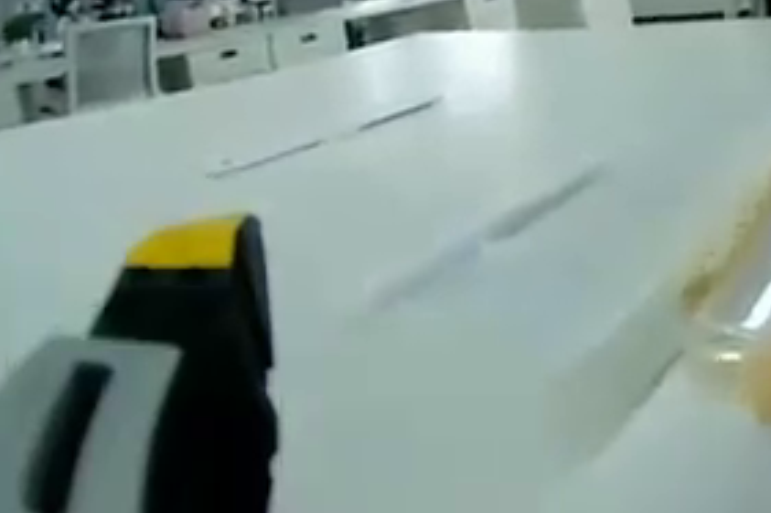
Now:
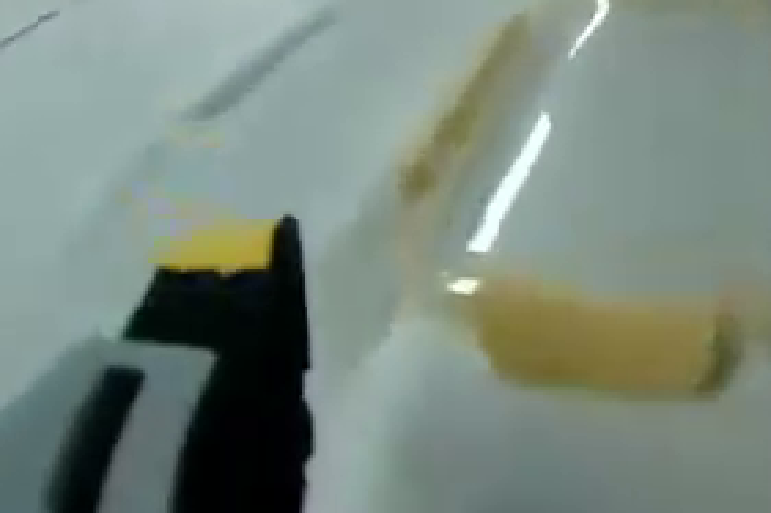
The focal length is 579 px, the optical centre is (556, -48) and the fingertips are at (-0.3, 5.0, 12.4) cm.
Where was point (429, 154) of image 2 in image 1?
[705, 271]
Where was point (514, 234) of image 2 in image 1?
out of view
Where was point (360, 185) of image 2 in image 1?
[643, 293]
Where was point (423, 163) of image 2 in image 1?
[701, 277]
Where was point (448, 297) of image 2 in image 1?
[715, 365]
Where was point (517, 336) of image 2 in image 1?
out of view
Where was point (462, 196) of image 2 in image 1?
[734, 298]
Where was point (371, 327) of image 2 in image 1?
[642, 390]
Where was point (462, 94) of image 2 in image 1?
[732, 228]
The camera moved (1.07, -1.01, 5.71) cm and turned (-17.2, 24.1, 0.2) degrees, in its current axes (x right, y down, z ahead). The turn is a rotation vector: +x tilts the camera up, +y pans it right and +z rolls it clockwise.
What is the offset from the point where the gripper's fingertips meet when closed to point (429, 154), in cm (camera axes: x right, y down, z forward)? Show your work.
Match in image 1: (705, 271)
Lens distortion: too large to triangulate
Depth ~ 21.0 cm
Right of the camera ~ -4.9 cm
Down from the camera ~ 7.8 cm
From the fingertips = (right, down, depth) - fingertips = (-4.9, 7.8, 21.0) - (-0.3, 5.0, 12.4) = (-4.6, 2.8, 8.6) cm
Would closing now pinch that exact spot? no
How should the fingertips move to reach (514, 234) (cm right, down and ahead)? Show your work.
Match in image 1: out of view, so can't triangulate
Depth ~ 17.9 cm
Right of the camera ~ -1.4 cm
Down from the camera ~ 9.5 cm
From the fingertips = (right, down, depth) - fingertips = (-1.4, 9.5, 17.9) - (-0.3, 5.0, 12.4) = (-1.1, 4.5, 5.5) cm
Would closing now pinch that exact spot? no
